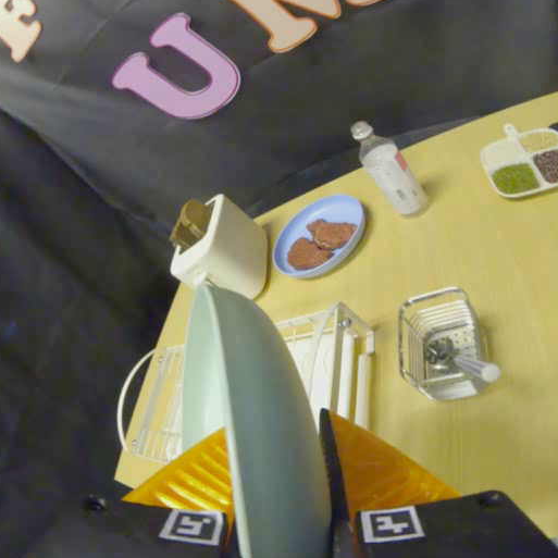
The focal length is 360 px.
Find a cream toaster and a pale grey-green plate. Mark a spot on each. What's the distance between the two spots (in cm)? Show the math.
Cream toaster: at (219, 248), depth ≈ 63.8 cm
Pale grey-green plate: at (257, 439), depth ≈ 8.2 cm
Difference in the image plane ≈ 17.4 cm
Depth difference = 63.8 - 8.2 = 55.6 cm
Straight-line distance = √(difference in the image plane² + depth difference²) = √(17.4² + 55.6²) = 58.3 cm
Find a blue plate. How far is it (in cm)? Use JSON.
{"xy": [319, 234], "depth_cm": 67.8}
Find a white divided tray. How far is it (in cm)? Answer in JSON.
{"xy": [534, 162], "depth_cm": 44.0}
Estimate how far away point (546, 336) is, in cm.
32.5
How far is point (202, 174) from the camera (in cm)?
100.2
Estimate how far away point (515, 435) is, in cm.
28.6
